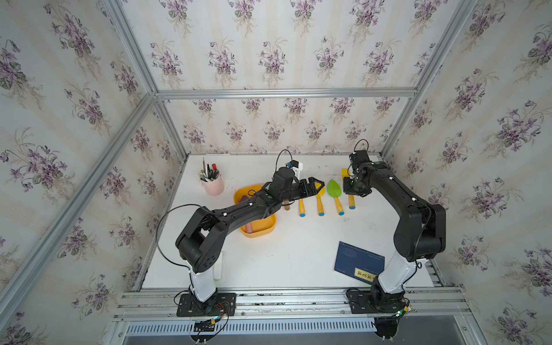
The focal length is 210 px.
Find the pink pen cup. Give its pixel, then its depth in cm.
(210, 179), 95.6 cm
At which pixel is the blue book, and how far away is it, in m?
(363, 264), 0.836 m
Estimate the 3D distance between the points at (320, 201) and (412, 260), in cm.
52.5
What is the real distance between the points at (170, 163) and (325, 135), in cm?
86.4
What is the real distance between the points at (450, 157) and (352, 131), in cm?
46.3
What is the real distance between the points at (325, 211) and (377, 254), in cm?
27.2
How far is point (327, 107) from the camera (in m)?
1.060
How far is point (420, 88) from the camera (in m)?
0.939
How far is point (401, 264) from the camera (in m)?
0.550
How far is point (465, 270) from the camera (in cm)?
77.2
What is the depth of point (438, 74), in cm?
87.9
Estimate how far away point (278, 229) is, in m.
0.937
